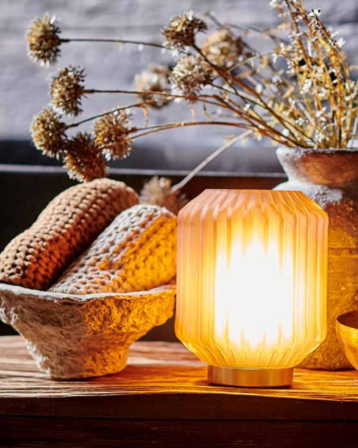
I'm trying to figure out if point [120, 94] or the glass lamp @ [252, 283] is closer to the camera. Which? Answer in a sentence.
The glass lamp @ [252, 283] is nearer.
Measure how far the thistle seed head @ [48, 132] and the dried flower @ [43, 40] are from each other. No need to be exact. Tell me briefly.
Just about 3 inches.
Tell which is farther away: the dried flower @ [43, 40] or point [91, 22]. Answer in a sentence.
Point [91, 22] is more distant.
What distance separates the brass metal base @ [250, 377] from the camera? No need to be exact. Answer in a sentence.
It's about 40 inches away.
Quick one: depth of the thistle seed head @ [48, 132]? No need to be exact. Tell me briefly.
43 inches from the camera.
